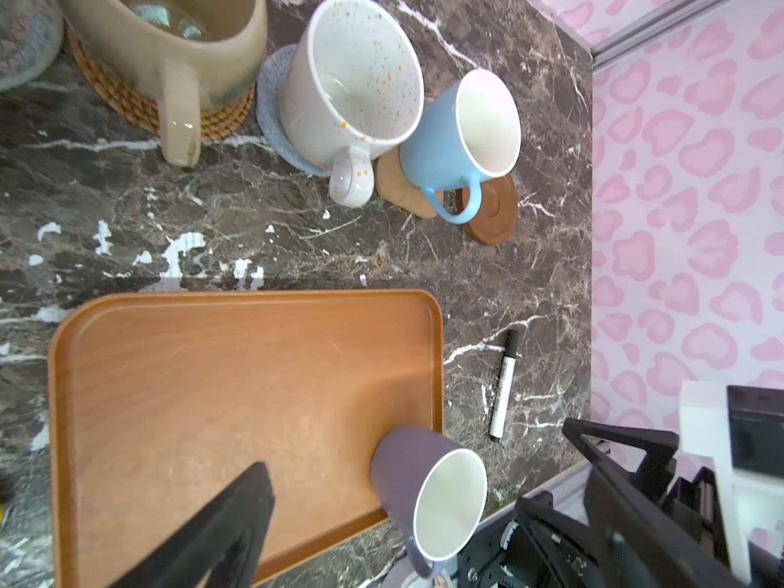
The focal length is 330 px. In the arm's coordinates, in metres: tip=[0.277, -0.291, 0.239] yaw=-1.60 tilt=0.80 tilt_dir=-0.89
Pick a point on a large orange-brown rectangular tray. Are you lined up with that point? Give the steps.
Large orange-brown rectangular tray: at (197, 384)
Where the gripper would land, going straight down: (250, 366)
Error right in the picture ≈ -0.036 m
Error up in the picture ≈ -0.009 m
Picture right, in the arm's axes = (cos(yaw), sin(yaw)) = (cos(-1.60), sin(-1.60)) = (-0.029, -1.000)
Picture up, in the arm's axes = (-sin(yaw), cos(yaw)) = (1.000, -0.029)
Move = error right * picture right + error up * picture up = -0.036 * (-0.029, -1.000) + (-0.009) * (1.000, -0.029) = (-0.008, 0.036) m
Goal = tip + move = (0.277, -0.291) + (-0.008, 0.036) = (0.269, -0.255) m
Distance to move = sqrt((-0.008)^2 + 0.036^2) = 0.037 m
Lined up (within 0.02 m)? 0.037 >= 0.02, so no
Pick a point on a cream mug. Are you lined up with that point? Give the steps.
Cream mug: at (184, 50)
Where the gripper would land, going straight down: (250, 366)
Error right in the picture ≈ -0.050 m
Error up in the picture ≈ 0.173 m
Picture right, in the arm's axes = (cos(yaw), sin(yaw)) = (cos(-1.60), sin(-1.60)) = (-0.029, -1.000)
Picture up, in the arm's axes = (-sin(yaw), cos(yaw)) = (1.000, -0.029)
Move = error right * picture right + error up * picture up = -0.050 * (-0.029, -1.000) + 0.173 * (1.000, -0.029) = (0.174, 0.045) m
Goal = tip + move = (0.277, -0.291) + (0.174, 0.045) = (0.451, -0.246) m
Distance to move = sqrt(0.174^2 + 0.045^2) = 0.180 m
Lined up (within 0.02 m)? 0.180 >= 0.02, so no
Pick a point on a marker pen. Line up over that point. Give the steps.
Marker pen: at (511, 333)
Where the gripper would land, going straight down: (250, 366)
Error right in the picture ≈ 0.331 m
Error up in the picture ≈ 0.005 m
Picture right, in the arm's axes = (cos(yaw), sin(yaw)) = (cos(-1.60), sin(-1.60)) = (-0.029, -1.000)
Picture up, in the arm's axes = (-sin(yaw), cos(yaw)) = (1.000, -0.029)
Move = error right * picture right + error up * picture up = 0.331 * (-0.029, -1.000) + 0.005 * (1.000, -0.029) = (-0.005, -0.331) m
Goal = tip + move = (0.277, -0.291) + (-0.005, -0.331) = (0.272, -0.622) m
Distance to move = sqrt((-0.005)^2 + (-0.331)^2) = 0.331 m
Lined up already (within 0.02 m)? 0.331 >= 0.02, so no
